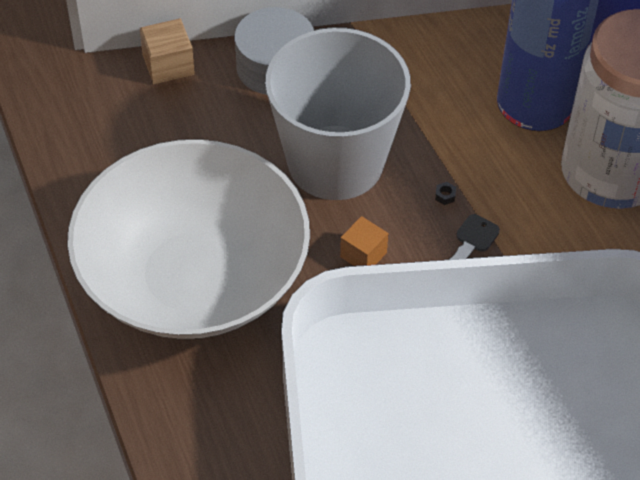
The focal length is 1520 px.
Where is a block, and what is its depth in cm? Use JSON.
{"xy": [167, 51], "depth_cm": 102.6}
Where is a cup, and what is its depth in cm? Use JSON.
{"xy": [337, 100], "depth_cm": 100.6}
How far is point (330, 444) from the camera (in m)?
0.88
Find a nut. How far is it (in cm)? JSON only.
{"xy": [448, 189], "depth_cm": 99.2}
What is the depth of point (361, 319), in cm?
93.1
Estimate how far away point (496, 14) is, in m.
1.09
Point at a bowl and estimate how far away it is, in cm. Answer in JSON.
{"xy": [188, 238], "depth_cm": 96.5}
